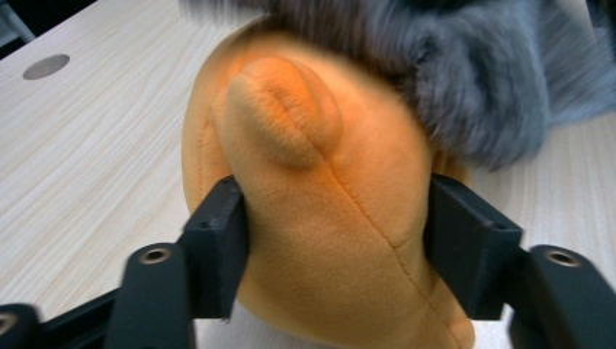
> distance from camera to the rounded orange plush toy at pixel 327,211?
About 0.076 m from the camera.
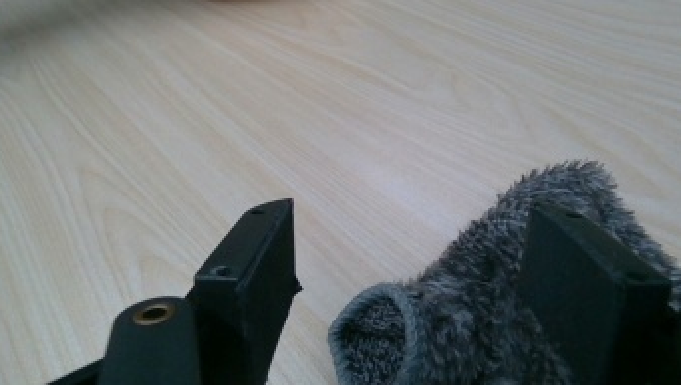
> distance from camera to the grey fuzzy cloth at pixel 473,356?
About 0.121 m from the camera.
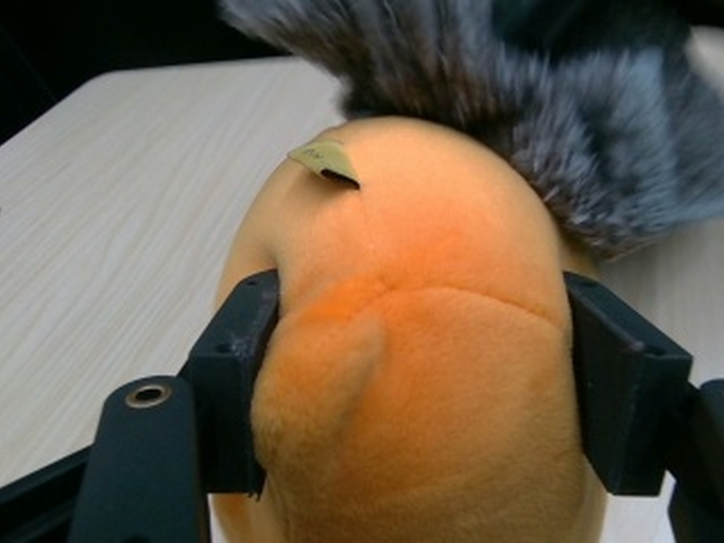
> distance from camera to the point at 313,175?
About 0.093 m from the camera.
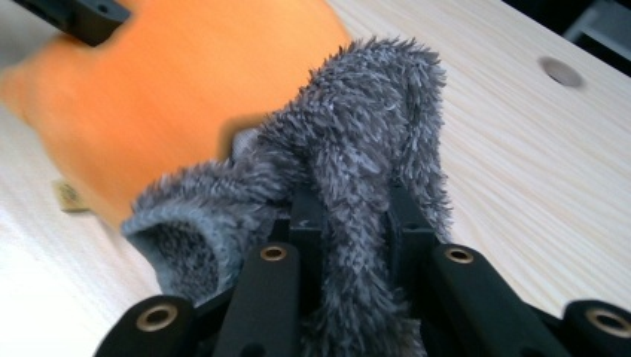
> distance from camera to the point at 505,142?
About 0.253 m from the camera.
